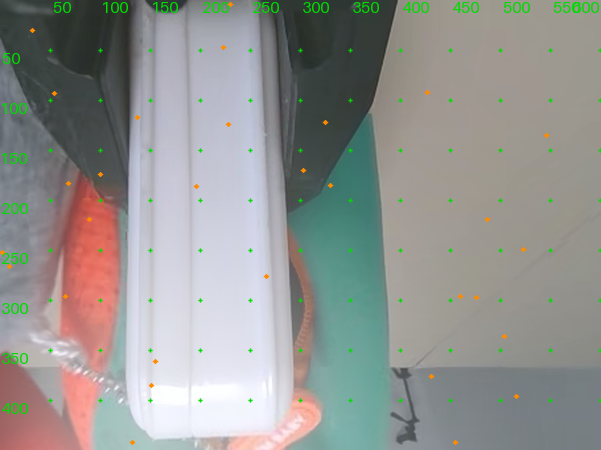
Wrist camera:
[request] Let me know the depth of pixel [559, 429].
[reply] Pixel [559, 429] sits about 1706 mm away.
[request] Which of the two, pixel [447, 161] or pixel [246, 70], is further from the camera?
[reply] pixel [447, 161]
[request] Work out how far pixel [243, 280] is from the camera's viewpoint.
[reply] 87 mm from the camera.
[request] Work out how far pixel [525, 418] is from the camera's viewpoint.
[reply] Maybe 1848 mm.
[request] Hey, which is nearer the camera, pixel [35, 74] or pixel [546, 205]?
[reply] Closer: pixel [35, 74]
